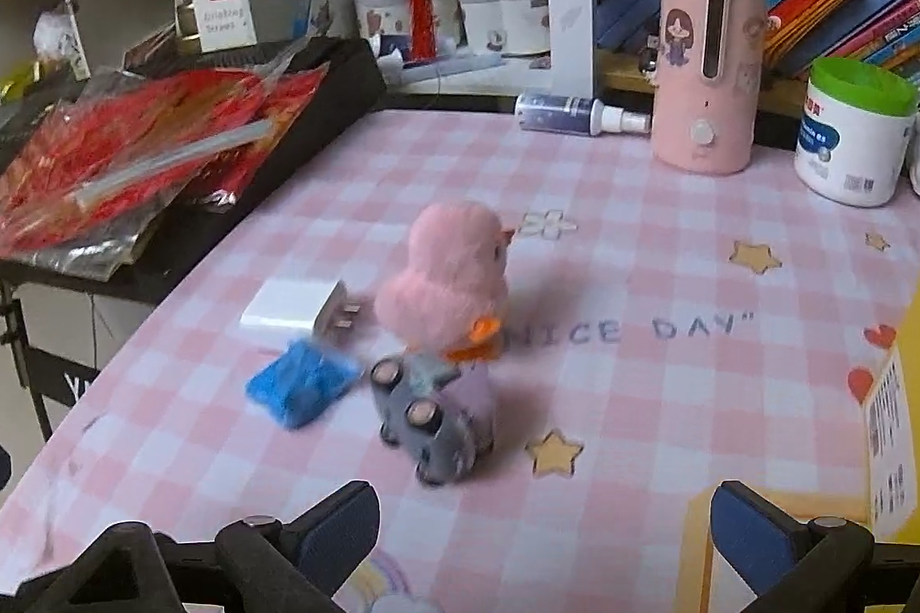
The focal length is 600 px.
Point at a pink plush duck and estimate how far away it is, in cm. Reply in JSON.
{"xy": [444, 304], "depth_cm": 28.3}
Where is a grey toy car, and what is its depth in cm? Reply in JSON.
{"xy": [435, 409], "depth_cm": 24.1}
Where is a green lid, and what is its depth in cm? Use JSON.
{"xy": [851, 83], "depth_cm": 39.4}
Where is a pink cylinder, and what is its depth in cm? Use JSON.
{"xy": [713, 6], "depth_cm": 36.5}
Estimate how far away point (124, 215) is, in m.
0.36
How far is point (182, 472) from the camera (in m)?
0.27
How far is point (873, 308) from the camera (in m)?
0.34
